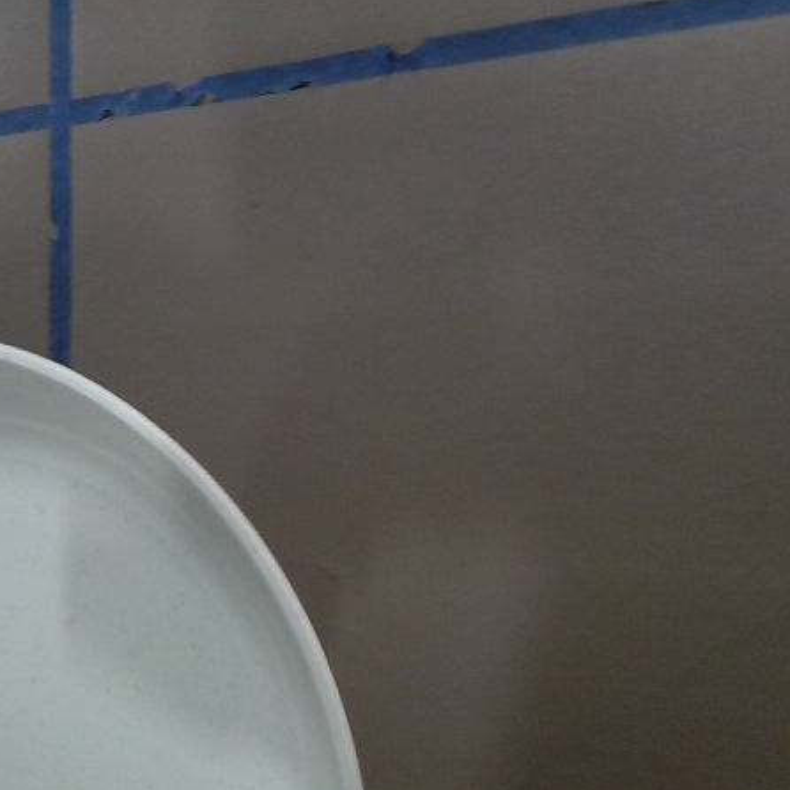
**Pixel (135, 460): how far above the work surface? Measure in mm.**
97 mm.

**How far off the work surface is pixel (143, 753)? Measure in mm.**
94 mm.

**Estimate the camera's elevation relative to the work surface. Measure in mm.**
257 mm.

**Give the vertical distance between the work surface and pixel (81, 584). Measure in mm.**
96 mm.

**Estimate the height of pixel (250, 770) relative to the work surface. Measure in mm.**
92 mm.

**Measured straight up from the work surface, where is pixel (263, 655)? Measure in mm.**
91 mm.

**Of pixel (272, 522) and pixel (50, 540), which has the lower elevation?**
Pixel (272, 522).

